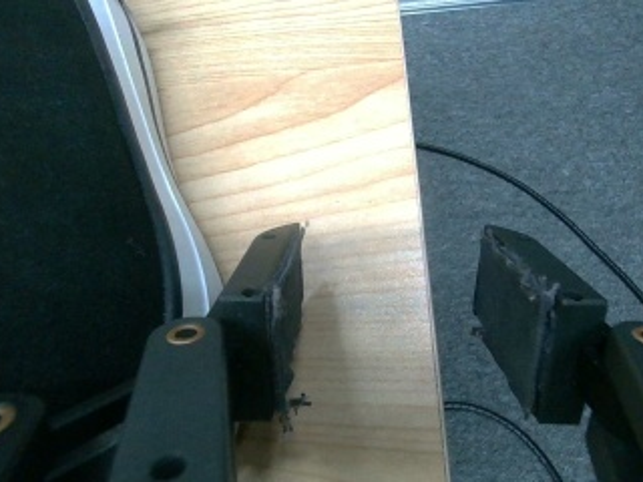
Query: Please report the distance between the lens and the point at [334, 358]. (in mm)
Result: 104 mm.
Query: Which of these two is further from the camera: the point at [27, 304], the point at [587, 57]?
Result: The point at [587, 57].
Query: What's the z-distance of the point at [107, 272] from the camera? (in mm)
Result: 100 mm.
